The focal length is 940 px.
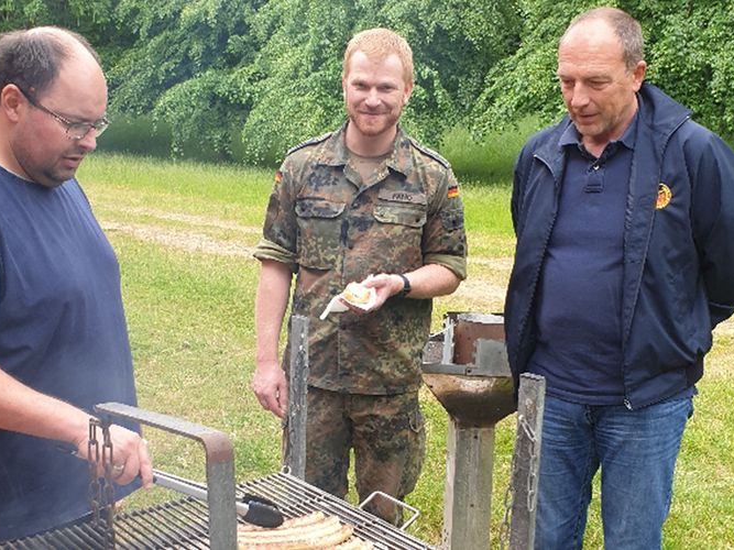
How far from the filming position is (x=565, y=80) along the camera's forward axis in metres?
2.80

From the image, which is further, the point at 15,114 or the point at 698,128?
the point at 698,128

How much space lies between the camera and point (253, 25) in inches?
781

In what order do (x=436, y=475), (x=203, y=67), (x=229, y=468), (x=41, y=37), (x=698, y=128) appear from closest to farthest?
(x=229, y=468) < (x=41, y=37) < (x=698, y=128) < (x=436, y=475) < (x=203, y=67)

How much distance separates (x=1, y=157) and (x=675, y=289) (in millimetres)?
1880

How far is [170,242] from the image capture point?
11559mm

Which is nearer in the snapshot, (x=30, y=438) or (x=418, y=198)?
(x=30, y=438)

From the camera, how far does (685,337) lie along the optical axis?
2.78 meters

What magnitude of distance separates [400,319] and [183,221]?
33.8 ft

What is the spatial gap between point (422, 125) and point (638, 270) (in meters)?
13.9

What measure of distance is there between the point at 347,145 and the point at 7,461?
5.18ft

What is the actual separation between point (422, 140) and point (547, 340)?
13464mm

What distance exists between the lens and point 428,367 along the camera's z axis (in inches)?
122

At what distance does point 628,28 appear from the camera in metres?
2.77

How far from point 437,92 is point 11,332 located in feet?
49.0

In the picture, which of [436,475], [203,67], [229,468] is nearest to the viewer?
[229,468]

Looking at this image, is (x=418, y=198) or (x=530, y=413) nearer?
(x=530, y=413)

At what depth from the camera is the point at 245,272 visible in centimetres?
988

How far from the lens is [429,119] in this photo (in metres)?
16.7

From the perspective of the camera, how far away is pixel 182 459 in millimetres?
5349

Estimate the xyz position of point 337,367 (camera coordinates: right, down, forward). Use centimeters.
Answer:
(-10, 32, 322)

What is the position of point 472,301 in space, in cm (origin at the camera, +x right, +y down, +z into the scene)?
(98, 25, 875)

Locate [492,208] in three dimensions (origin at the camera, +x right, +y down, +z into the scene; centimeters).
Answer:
(181, -96, 1367)
